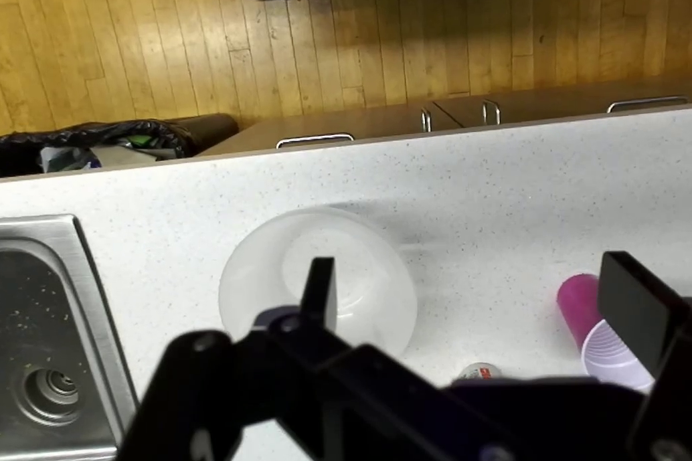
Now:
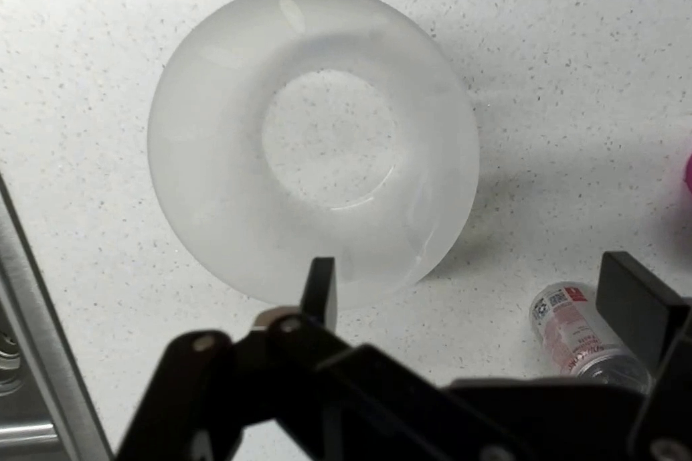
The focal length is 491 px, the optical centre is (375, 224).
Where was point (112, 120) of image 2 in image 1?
[182, 253]
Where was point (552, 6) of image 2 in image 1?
[470, 197]
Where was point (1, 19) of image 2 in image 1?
[114, 190]
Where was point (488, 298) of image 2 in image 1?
[429, 372]
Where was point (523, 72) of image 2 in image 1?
[452, 233]
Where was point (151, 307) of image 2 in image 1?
hidden
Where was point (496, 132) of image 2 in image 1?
[435, 268]
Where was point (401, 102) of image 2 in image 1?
[373, 249]
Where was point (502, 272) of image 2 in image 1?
[439, 355]
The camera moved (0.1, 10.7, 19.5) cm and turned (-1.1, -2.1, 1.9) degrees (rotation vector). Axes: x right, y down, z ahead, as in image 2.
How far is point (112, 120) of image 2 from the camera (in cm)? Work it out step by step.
In image 1: (182, 253)
Lens distortion: small
With the camera's turn undone = (182, 253) rotated by (1.1, 2.1, -1.9) degrees = (204, 249)
Shift in y = 249 - 120 = 129 px
Pixels from centre = 249 - 224 = 25 px
Depth = (focal length · move down - pixels from centre · move ahead) / shift = (491 · 10.7 - 25 · 19.5) / 129 = (5253.7 - 487.5) / 129 = 4766.2 / 129 = 36.9 cm
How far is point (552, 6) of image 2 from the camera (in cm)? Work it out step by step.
In image 1: (470, 197)
Lens distortion: small
With the camera's turn undone = (470, 197) rotated by (1.1, 2.1, -1.9) degrees = (488, 184)
Shift in y = 184 - 6 = 178 px
Pixels from centre = 184 - 224 = -40 px
Depth = (focal length · move down - pixels from centre · move ahead) / shift = (491 · 10.7 - (-40) · 19.5) / 178 = (5253.7 - (-780)) / 178 = 6033.7 / 178 = 33.9 cm
